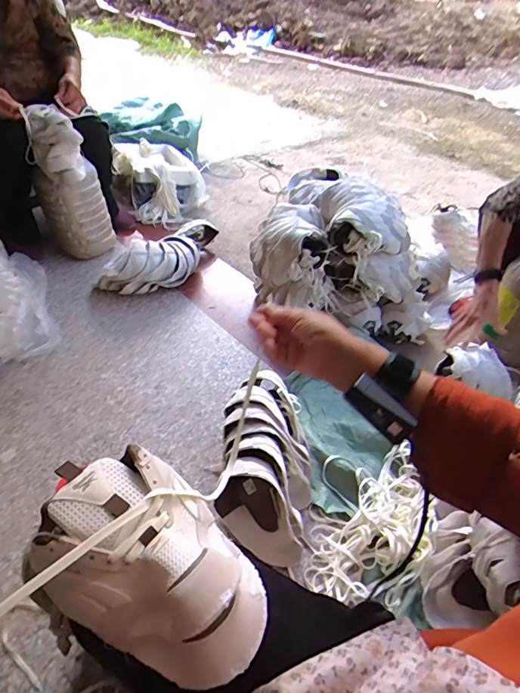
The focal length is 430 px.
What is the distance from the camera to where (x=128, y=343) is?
1.219 meters

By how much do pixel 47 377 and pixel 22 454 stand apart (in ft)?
0.764

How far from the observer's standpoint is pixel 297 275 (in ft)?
3.864

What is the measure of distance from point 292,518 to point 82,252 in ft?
3.794

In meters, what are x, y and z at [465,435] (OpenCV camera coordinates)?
(0.187, 0.081, 0.390)

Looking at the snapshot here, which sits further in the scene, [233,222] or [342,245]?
[233,222]

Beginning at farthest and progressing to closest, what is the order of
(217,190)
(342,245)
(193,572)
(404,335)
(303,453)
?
(217,190), (404,335), (342,245), (303,453), (193,572)

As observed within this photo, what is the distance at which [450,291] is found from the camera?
1.600m

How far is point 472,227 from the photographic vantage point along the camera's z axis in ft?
5.610

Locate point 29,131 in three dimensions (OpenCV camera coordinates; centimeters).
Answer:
(-67.0, -62.6, 124.8)

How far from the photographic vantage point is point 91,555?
1.161ft

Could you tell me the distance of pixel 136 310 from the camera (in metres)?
1.333

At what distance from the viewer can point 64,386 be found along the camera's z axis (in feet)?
3.596

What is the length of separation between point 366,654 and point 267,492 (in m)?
0.505

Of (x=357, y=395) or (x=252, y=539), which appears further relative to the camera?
(x=252, y=539)

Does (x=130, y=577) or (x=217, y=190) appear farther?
(x=217, y=190)

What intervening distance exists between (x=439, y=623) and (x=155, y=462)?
0.612 metres

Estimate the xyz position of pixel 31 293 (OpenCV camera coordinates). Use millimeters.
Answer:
(-637, -149, 1195)

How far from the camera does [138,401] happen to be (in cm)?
107.5

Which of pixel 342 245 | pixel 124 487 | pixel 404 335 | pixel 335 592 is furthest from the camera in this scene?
pixel 404 335

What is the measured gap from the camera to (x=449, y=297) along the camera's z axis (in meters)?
1.581

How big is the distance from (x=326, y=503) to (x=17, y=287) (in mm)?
983
